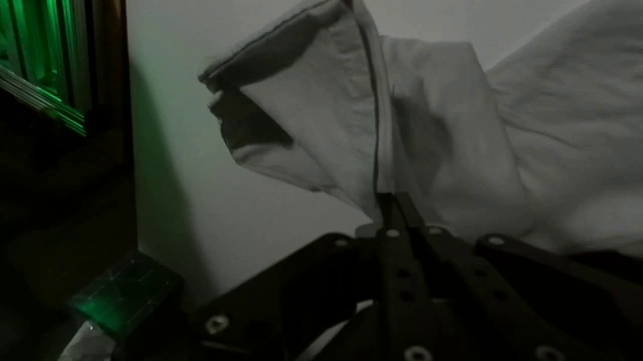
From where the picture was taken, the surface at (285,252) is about 51.3 centimeters away.
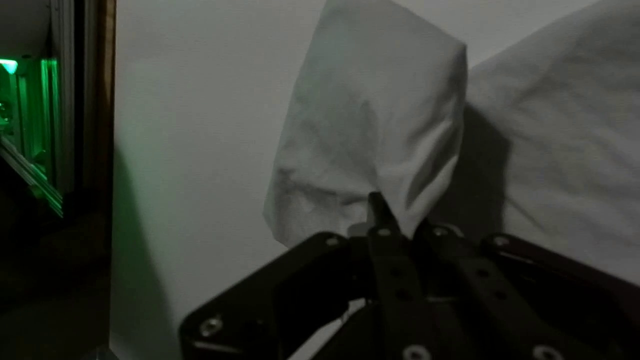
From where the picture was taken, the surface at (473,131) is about 19.2 centimeters away.
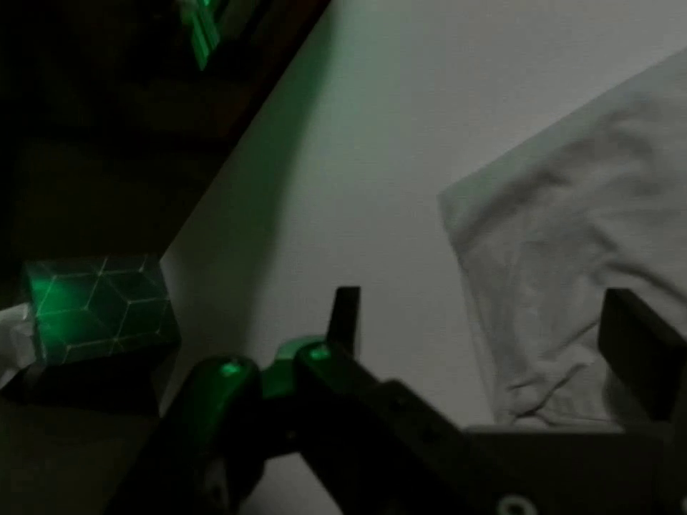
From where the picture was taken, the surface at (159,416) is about 66.2 centimeters away.
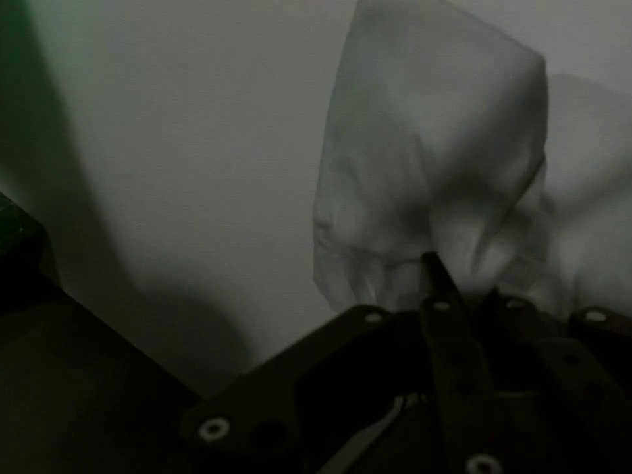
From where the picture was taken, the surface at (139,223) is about 58.7 centimeters away.
